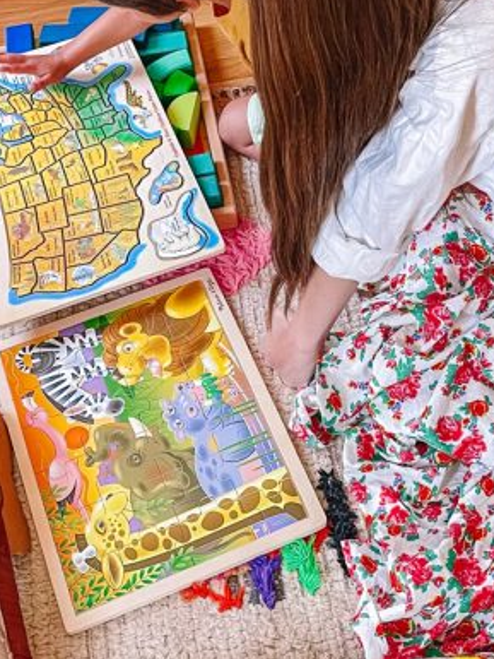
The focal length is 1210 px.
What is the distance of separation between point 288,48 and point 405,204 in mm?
168

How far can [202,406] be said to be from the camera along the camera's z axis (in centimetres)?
130

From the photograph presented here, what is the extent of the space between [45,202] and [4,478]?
1.10 ft

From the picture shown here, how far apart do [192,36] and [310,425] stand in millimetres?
589

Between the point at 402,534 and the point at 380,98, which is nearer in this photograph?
the point at 380,98

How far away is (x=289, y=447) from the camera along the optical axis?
49.7 inches

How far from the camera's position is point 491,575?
1.12 m

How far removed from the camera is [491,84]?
2.88 feet

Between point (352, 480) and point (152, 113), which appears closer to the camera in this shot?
point (352, 480)

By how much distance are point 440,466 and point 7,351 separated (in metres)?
0.50

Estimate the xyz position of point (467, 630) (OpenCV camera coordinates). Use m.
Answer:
(0.20, 0.27, 1.12)

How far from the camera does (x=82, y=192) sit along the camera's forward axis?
1.41 metres

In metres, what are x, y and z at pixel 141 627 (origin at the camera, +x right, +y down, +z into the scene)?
(-0.10, 0.28, 1.20)

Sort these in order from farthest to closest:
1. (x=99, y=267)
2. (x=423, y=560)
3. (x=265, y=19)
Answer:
(x=99, y=267) → (x=423, y=560) → (x=265, y=19)

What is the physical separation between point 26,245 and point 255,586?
461 millimetres

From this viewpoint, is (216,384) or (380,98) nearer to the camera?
(380,98)

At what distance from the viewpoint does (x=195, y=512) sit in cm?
124

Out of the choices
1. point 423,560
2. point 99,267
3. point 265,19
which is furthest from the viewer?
point 99,267

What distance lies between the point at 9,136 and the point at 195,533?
546 mm

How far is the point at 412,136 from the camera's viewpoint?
92 centimetres

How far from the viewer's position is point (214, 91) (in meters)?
1.58

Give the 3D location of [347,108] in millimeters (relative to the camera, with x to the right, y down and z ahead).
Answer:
(77, -168, 907)

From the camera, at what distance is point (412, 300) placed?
123 cm
